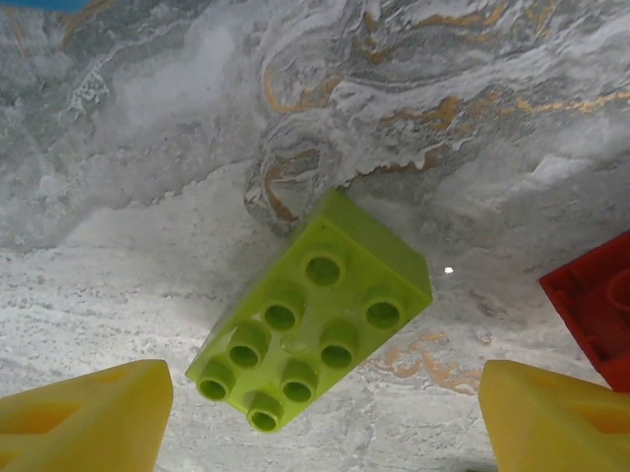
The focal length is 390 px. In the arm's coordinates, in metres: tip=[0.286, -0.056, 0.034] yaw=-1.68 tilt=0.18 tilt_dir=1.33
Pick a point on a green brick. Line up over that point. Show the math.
Green brick: at (315, 329)
Going straight down, the gripper lands at: (326, 377)
Error right in the image ≈ -0.002 m
Error up in the image ≈ 0.013 m
Image right, in the arm's axes = (cos(yaw), sin(yaw)) = (cos(-1.68), sin(-1.68)) = (-0.109, -0.994)
Image up, in the arm's axes = (-sin(yaw), cos(yaw)) = (0.994, -0.109)
Move = error right × image right + error up × image up = -0.002 × (-0.109, -0.994) + 0.013 × (0.994, -0.109) = (0.013, 0.001) m
Goal = tip + move = (0.286, -0.056) + (0.013, 0.001) = (0.299, -0.055) m
Length of the move = √(0.013² + 0.001²) = 0.013 m
Lined up before moving (within 0.02 m)? 0.013 < 0.02, so yes
